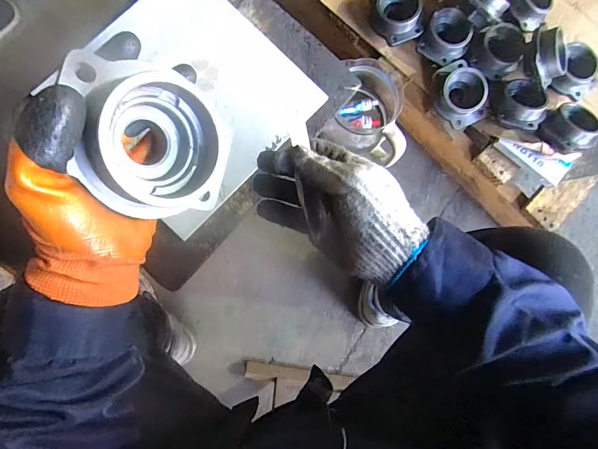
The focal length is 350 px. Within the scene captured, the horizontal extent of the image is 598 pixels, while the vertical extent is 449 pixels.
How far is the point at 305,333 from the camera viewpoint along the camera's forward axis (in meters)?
0.789

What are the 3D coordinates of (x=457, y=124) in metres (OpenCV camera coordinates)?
(0.332, -0.209, 0.725)

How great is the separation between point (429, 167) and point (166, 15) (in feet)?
2.147

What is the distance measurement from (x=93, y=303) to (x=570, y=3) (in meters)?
1.099

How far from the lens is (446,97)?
70.3 centimetres

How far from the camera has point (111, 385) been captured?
25.5 centimetres

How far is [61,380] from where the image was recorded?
226 millimetres

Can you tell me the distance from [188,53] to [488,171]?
2.111ft

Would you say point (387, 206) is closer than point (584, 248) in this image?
Yes

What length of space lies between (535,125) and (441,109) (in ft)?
0.594

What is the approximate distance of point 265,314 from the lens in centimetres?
78.7

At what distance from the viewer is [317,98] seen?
53.3 cm

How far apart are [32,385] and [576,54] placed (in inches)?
39.56

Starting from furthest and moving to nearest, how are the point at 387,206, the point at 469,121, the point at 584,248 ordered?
the point at 584,248 > the point at 469,121 > the point at 387,206

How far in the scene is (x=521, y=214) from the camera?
31.01 inches

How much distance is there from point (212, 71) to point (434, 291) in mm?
453

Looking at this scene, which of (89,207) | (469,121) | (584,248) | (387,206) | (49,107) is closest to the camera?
(49,107)

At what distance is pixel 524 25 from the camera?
73.3cm

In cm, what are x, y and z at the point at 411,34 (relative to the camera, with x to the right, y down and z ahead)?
(22.9, -38.7, 70.3)

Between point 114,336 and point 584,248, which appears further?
point 584,248

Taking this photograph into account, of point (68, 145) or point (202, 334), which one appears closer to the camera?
point (68, 145)

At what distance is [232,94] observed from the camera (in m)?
0.522

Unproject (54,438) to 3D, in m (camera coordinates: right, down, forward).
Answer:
(-0.163, 0.142, 0.230)
